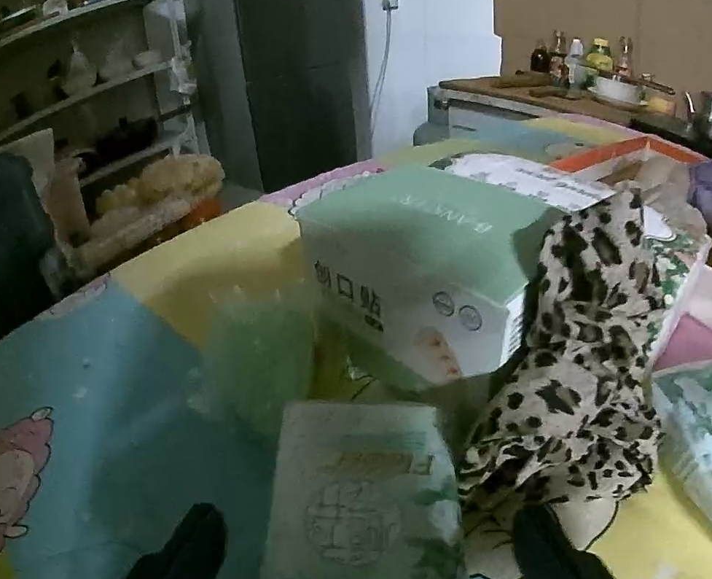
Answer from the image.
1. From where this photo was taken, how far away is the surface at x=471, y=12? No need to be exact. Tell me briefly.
About 1604mm from the camera.
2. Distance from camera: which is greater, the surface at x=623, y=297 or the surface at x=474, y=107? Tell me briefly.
The surface at x=474, y=107, by depth.
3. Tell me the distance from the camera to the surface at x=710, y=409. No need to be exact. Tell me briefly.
Its depth is about 123mm.
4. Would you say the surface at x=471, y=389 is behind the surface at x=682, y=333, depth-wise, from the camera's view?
no
